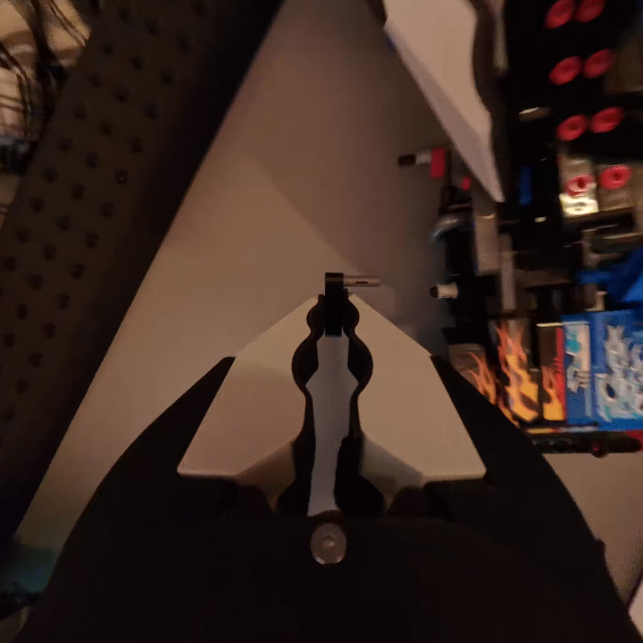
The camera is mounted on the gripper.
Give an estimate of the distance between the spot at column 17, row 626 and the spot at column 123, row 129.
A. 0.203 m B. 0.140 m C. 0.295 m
C.

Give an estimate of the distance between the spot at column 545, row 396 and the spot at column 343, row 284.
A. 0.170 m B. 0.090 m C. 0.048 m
B.

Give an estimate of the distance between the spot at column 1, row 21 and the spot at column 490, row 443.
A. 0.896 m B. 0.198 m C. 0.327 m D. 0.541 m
C.

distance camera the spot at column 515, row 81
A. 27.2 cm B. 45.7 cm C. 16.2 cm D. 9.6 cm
D.

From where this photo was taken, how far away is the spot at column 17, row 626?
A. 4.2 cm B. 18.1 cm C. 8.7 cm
B.

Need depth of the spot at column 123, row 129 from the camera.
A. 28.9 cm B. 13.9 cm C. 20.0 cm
C.

